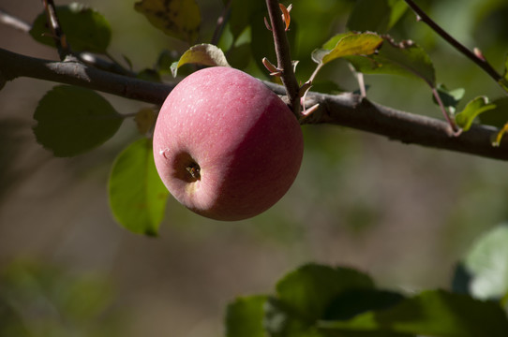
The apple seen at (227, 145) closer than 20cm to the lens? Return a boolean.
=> false
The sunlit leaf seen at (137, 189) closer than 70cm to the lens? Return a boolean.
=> true
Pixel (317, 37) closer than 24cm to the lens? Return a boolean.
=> false
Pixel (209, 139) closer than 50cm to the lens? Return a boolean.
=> true
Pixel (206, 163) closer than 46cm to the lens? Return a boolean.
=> true
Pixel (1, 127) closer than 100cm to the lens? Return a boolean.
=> true
